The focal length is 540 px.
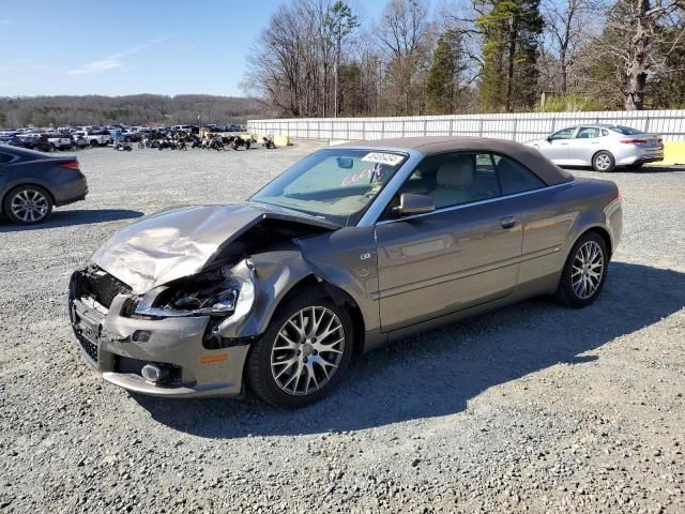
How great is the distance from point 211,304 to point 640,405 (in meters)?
2.60

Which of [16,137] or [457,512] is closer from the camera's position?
[457,512]

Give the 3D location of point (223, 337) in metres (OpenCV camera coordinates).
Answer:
(-0.64, 0.43, 2.91)

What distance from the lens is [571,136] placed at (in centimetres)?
1772

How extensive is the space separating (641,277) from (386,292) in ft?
12.1

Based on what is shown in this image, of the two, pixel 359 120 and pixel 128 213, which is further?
pixel 359 120

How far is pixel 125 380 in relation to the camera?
3.00m

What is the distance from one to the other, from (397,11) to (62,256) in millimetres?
64472

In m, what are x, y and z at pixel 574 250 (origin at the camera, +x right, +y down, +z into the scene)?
(2.02, -0.06, 4.71)

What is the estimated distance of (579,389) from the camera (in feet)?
11.3

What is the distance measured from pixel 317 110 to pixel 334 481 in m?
76.5

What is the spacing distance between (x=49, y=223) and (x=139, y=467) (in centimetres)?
850

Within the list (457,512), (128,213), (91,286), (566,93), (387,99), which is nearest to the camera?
(457,512)

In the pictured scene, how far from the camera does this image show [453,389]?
3.46 meters

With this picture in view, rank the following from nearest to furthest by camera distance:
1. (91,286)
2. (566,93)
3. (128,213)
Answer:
(91,286) < (128,213) < (566,93)

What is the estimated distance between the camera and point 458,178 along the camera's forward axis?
418 cm

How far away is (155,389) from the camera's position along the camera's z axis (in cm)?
293

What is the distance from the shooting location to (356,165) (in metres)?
4.22

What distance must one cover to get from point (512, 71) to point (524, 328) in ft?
150

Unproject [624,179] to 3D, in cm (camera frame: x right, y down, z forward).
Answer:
(785, -216, 1505)

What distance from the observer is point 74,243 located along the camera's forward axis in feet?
26.1

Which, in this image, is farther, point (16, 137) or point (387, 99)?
point (387, 99)

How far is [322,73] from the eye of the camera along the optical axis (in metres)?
73.1
